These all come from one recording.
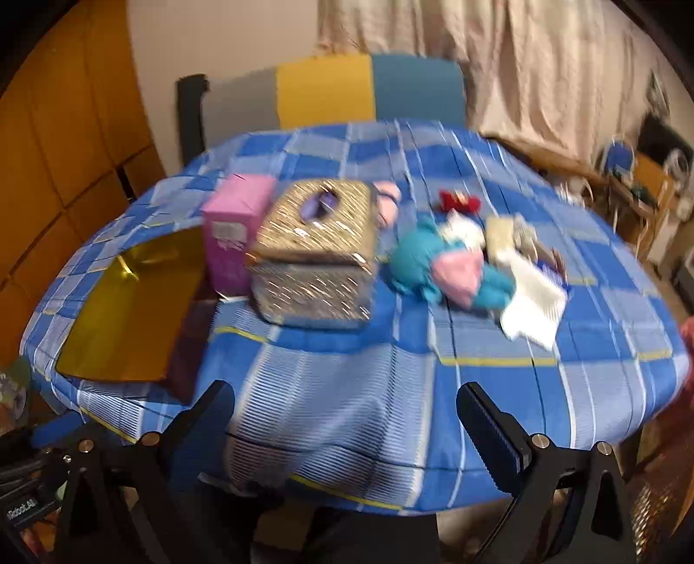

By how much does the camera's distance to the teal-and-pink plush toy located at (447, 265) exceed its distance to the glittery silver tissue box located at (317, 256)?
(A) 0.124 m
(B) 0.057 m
B
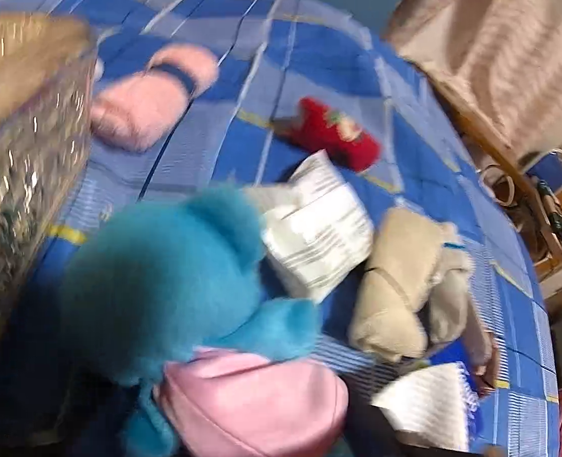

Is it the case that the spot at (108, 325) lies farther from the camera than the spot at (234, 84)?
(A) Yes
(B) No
B
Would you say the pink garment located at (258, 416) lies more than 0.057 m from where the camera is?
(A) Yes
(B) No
A
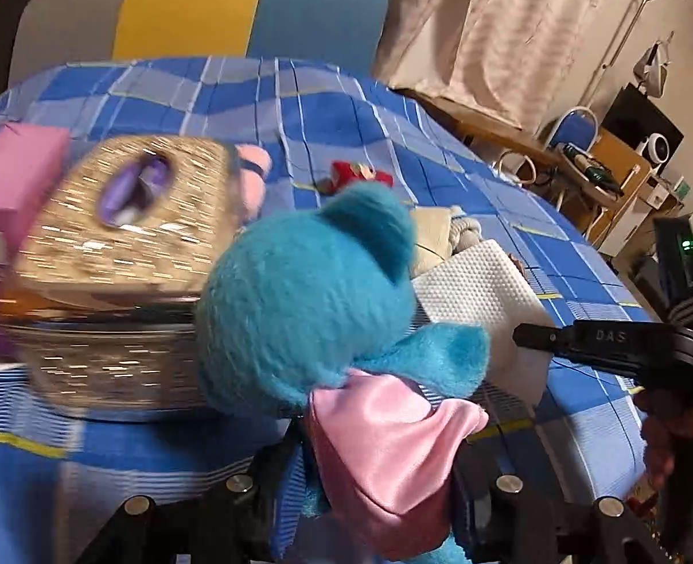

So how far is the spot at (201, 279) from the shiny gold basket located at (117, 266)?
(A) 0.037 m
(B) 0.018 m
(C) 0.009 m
A
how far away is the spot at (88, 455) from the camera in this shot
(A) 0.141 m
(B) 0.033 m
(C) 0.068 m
A
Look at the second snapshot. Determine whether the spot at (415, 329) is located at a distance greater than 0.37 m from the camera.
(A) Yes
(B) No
B
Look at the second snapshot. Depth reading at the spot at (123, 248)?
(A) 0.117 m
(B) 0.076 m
B
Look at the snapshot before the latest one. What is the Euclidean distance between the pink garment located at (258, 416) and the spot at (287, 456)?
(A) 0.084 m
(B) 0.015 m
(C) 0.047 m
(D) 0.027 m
B
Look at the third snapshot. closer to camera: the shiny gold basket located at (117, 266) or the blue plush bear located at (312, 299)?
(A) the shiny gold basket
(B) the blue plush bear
B
